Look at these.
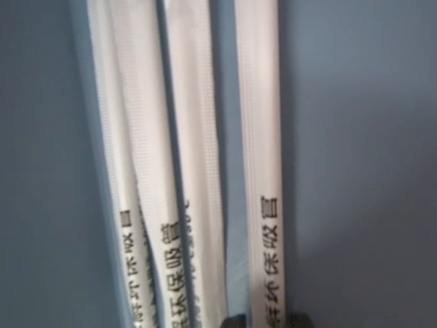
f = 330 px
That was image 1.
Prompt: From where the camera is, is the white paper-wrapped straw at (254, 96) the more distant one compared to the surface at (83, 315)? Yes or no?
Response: No

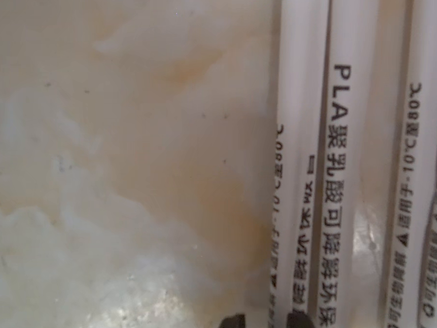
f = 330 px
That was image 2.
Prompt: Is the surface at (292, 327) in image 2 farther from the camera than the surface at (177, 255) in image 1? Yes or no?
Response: No

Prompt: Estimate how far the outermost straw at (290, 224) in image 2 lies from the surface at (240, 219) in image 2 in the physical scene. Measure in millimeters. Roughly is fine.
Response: Approximately 17 mm

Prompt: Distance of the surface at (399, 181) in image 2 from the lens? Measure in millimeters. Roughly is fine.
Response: Approximately 98 mm

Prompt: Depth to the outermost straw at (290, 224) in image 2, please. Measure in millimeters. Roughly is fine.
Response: Approximately 101 mm

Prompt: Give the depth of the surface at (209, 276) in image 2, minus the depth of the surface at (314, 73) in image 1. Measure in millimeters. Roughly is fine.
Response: 21 mm

